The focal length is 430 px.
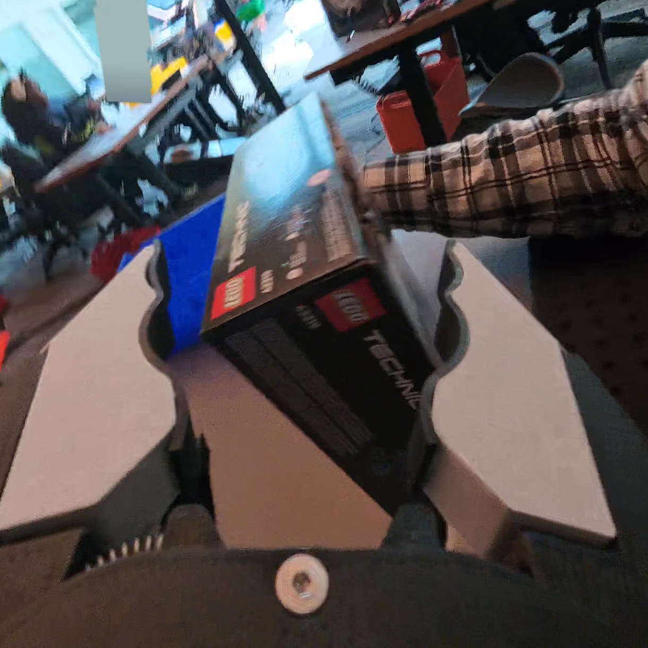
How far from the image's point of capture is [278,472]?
43.0 cm

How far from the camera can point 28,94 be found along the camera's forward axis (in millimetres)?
2502

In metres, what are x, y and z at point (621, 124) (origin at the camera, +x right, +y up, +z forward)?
(0.238, 0.163, 0.341)

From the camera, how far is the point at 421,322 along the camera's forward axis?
198mm

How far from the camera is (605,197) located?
0.36 meters

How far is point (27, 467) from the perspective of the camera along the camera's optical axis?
0.07m

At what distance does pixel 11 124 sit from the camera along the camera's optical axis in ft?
8.52

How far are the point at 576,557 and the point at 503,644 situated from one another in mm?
18

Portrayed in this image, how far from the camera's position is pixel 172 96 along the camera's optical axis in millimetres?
2386

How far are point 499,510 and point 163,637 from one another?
4.5 cm

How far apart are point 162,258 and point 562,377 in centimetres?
10.2

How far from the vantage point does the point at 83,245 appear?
3842mm

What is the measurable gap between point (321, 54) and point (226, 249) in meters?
1.80

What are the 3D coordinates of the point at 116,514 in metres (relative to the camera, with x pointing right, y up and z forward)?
(-0.031, -0.027, 0.064)

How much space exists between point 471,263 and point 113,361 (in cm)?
9.2

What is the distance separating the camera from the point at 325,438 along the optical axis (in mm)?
215

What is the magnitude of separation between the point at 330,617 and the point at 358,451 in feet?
0.58

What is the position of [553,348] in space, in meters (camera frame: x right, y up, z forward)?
(0.047, -0.004, 0.092)
